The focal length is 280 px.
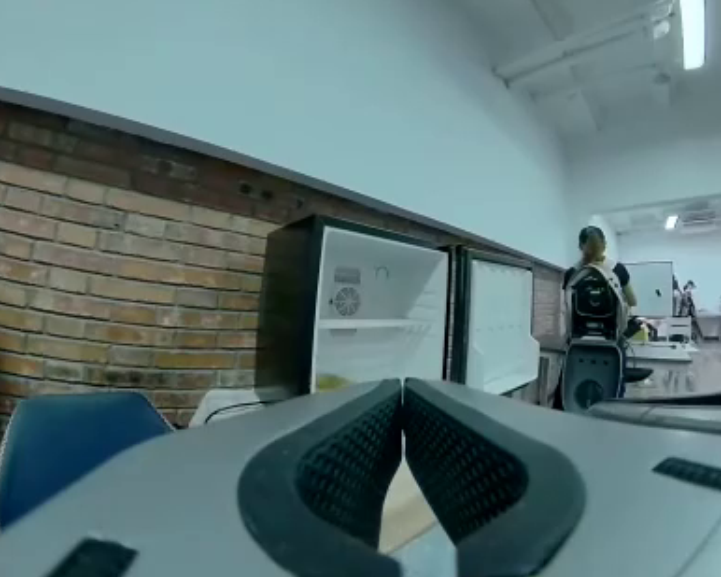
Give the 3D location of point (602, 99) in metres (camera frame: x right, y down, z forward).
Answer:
(2.674, -2.016, 2.004)

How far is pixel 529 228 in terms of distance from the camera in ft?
6.205

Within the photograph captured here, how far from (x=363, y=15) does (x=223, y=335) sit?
141.5 cm

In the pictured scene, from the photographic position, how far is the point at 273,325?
0.702 metres

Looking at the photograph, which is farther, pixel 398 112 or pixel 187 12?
pixel 398 112

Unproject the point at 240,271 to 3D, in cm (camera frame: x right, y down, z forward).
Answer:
(-38.2, -4.5, 87.8)

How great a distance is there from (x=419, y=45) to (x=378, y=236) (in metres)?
1.285

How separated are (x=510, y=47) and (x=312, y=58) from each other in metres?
2.020

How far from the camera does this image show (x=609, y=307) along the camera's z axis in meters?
1.283

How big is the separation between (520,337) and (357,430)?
3.283 feet

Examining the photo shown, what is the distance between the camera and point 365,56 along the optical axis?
3.079 ft

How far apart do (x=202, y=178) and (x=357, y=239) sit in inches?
22.10

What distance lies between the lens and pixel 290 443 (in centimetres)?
7.4

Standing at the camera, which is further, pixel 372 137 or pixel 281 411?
pixel 372 137

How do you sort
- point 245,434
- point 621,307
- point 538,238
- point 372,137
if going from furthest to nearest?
point 538,238, point 621,307, point 372,137, point 245,434

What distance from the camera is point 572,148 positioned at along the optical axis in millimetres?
2593

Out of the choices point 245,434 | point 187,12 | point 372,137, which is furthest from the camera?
point 372,137

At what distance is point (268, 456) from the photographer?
0.068m

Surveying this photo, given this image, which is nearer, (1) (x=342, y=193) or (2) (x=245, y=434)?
(2) (x=245, y=434)

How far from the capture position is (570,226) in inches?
102.07

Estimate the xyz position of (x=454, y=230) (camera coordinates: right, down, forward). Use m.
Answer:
(0.482, -0.290, 1.369)

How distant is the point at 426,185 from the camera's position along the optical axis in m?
1.189

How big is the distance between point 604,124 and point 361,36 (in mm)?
3290
